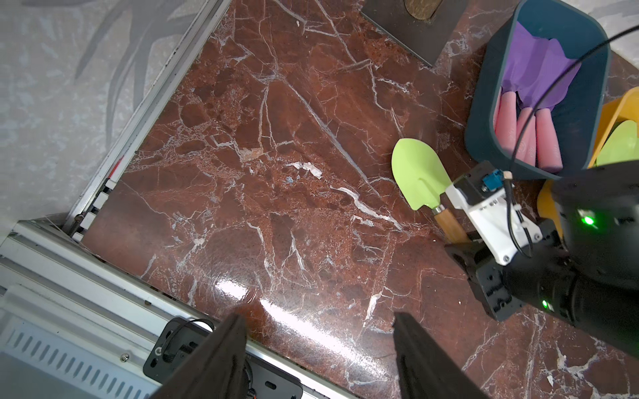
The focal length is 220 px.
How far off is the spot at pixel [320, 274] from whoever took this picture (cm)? 32.5 cm.
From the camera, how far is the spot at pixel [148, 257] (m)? 0.299 m.
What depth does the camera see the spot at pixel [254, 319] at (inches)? 12.2 in.
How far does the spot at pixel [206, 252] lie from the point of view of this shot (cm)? 30.8 cm.
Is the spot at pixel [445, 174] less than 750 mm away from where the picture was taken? Yes.
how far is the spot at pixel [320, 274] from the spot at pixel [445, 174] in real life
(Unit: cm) 23.5 cm.
